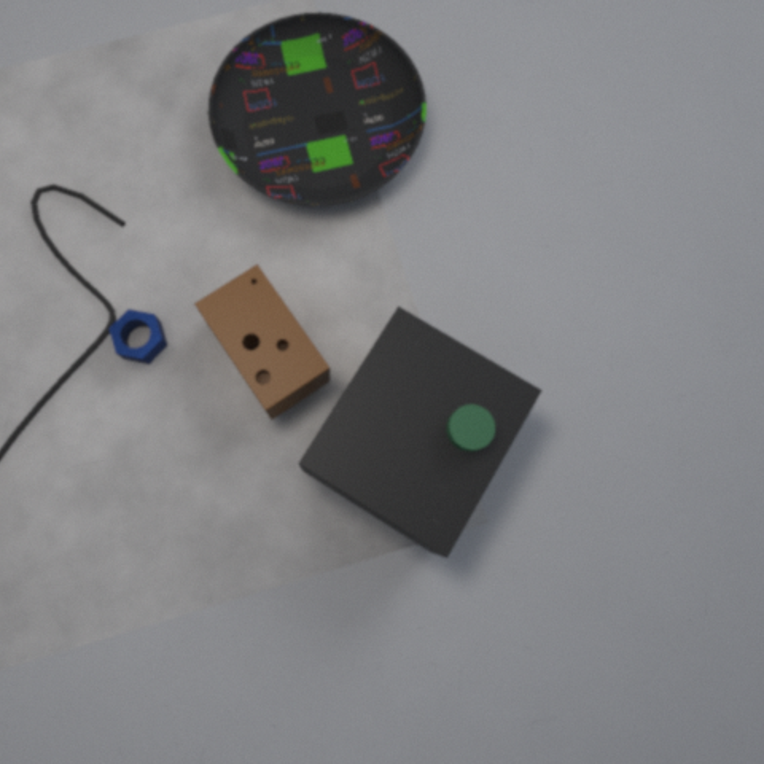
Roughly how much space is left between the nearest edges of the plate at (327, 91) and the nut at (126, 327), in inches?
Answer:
4.5
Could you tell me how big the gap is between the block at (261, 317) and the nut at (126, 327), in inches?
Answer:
1.2
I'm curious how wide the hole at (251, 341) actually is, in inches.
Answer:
0.5
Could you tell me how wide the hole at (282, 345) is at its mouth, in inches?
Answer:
0.3
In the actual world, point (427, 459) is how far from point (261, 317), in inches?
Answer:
5.4
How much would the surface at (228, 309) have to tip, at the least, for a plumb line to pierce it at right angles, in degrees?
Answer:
0
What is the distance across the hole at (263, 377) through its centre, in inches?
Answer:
0.4
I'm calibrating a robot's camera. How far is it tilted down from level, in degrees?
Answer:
77
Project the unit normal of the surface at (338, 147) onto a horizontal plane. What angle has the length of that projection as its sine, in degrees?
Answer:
0
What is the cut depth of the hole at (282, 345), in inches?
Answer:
0.5
